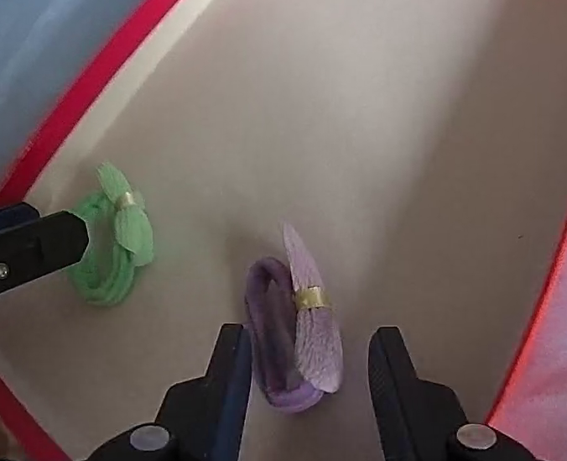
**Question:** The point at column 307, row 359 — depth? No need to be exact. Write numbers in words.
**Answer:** Fourteen centimetres

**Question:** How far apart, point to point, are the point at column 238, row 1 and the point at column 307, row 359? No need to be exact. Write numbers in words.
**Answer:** Twenty centimetres

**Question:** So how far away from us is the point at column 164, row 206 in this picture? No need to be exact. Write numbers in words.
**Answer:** Twenty centimetres

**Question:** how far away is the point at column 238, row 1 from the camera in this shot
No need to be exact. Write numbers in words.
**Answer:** Twenty-five centimetres

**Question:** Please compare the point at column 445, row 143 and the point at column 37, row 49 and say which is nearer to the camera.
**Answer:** The point at column 445, row 143

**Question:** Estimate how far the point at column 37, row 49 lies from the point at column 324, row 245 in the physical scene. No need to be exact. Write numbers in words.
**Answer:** Thirty-two centimetres

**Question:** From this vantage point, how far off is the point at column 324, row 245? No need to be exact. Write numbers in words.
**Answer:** Seventeen centimetres

